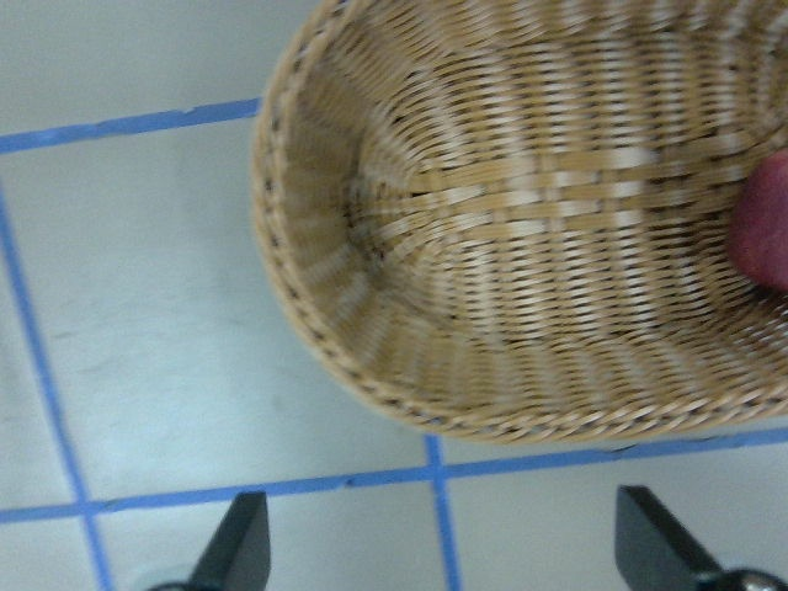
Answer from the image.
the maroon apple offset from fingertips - Right by 16.6 cm, up by 7.9 cm, forward by 13.1 cm.
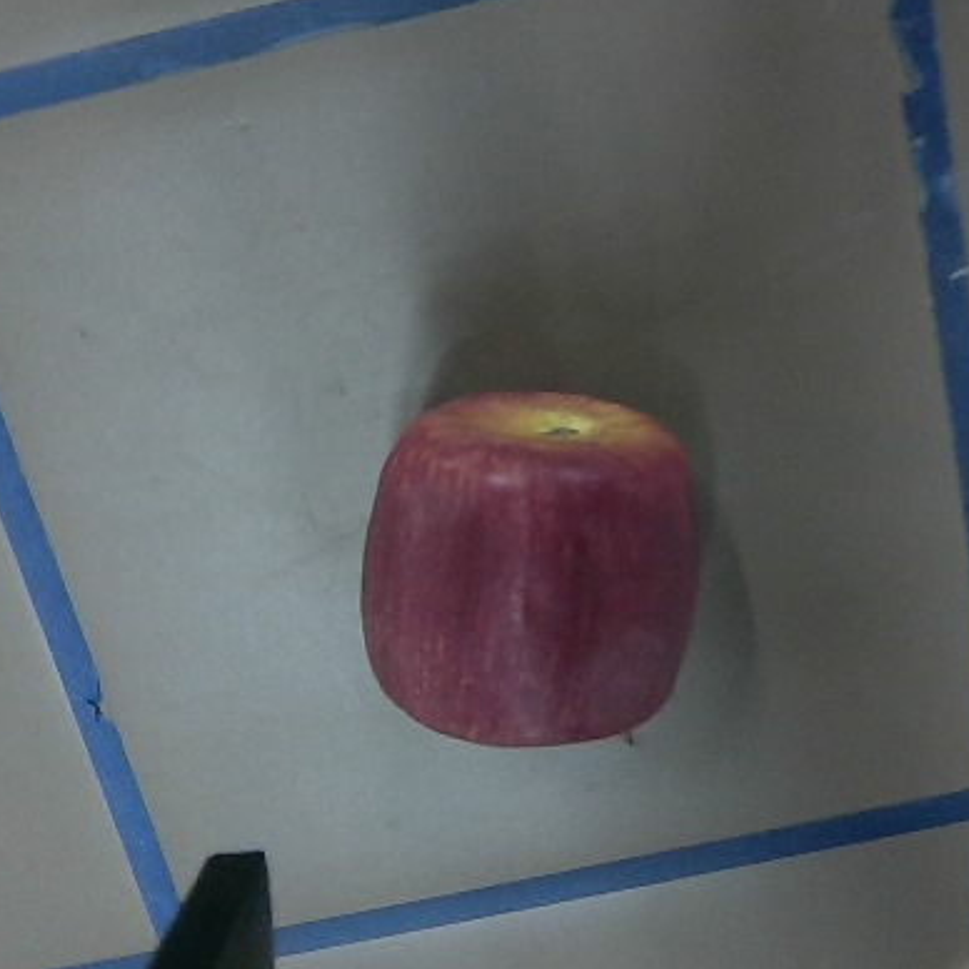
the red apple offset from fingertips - Left by 1.2 cm, up by 3.6 cm, forward by 7.0 cm.
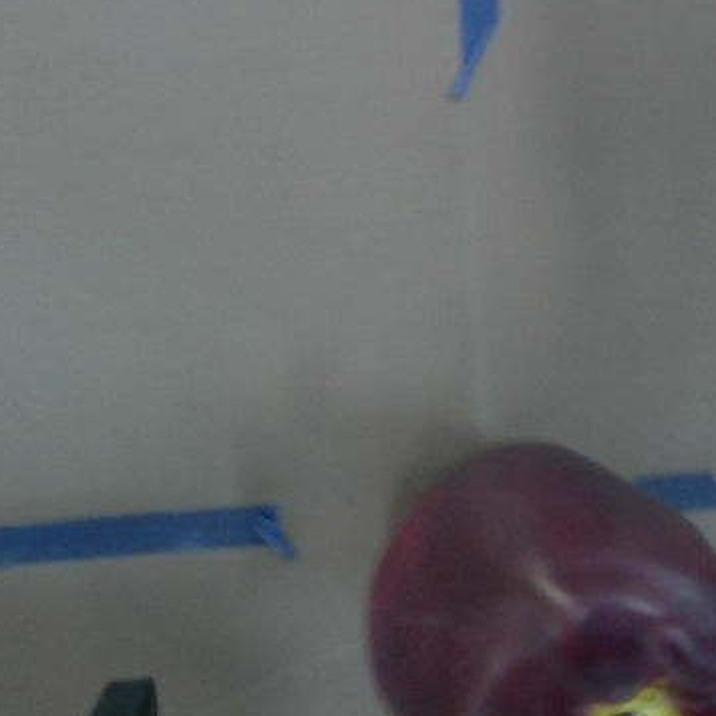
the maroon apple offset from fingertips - Right by 2.4 cm, up by 0.7 cm, forward by 1.2 cm.
